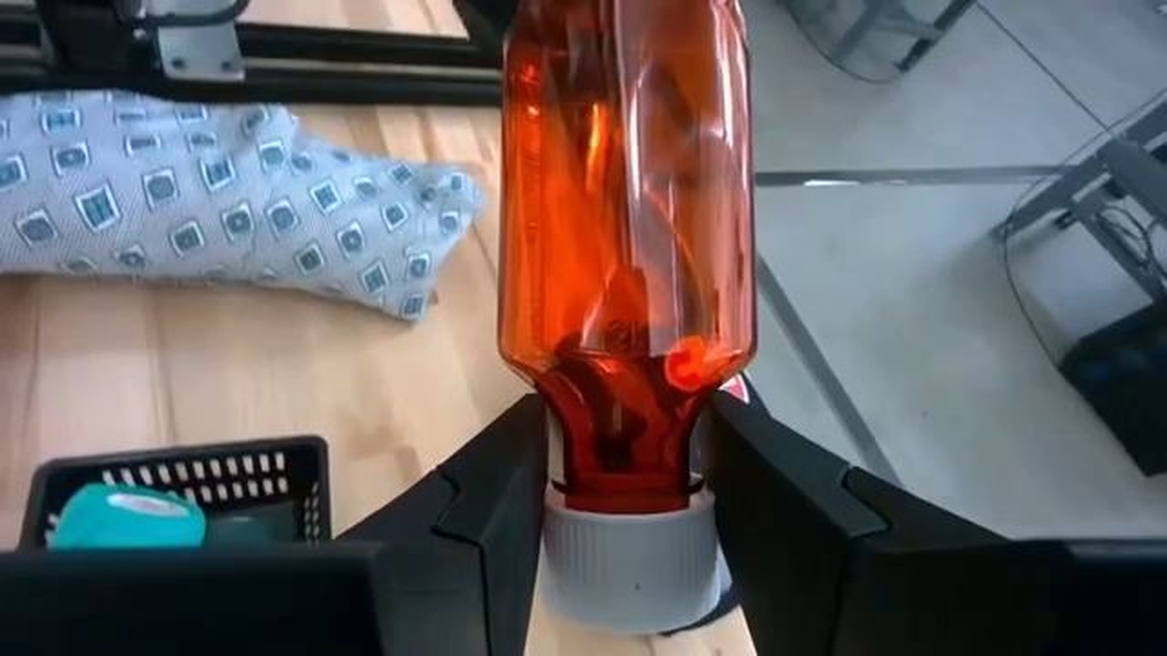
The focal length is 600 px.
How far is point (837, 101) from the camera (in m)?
2.834
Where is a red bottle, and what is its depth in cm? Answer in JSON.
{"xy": [624, 203], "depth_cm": 9.2}
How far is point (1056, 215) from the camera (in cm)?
279.7
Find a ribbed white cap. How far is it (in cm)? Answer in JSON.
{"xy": [619, 554], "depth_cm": 9.0}
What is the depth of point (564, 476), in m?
0.097
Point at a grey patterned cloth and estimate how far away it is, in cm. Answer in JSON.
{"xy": [221, 190], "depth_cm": 31.8}
